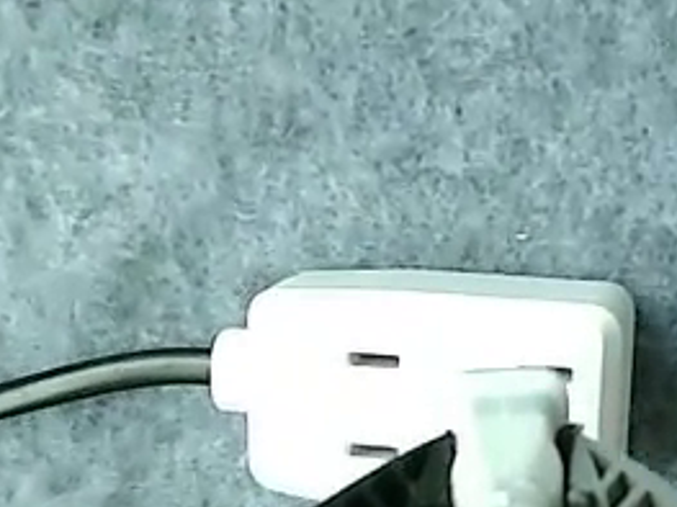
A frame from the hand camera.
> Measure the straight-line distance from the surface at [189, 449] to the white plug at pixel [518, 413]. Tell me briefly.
roughly 6.7 centimeters
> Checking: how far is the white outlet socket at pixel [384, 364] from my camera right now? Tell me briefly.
It's roughly 15.1 centimeters from the lens.
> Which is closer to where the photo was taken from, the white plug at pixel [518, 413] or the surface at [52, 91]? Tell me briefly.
The white plug at pixel [518, 413] is in front.
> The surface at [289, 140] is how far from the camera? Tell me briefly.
The camera is 16.7 centimeters from the surface at [289, 140].
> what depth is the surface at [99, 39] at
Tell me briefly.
I'd estimate 17.3 centimeters.
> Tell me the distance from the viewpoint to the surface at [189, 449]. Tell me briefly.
That's 18.1 centimeters.
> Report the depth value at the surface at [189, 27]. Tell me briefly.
The surface at [189, 27] sits about 16.8 centimeters away.
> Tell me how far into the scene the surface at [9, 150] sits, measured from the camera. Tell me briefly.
Depth: 18.1 centimeters.
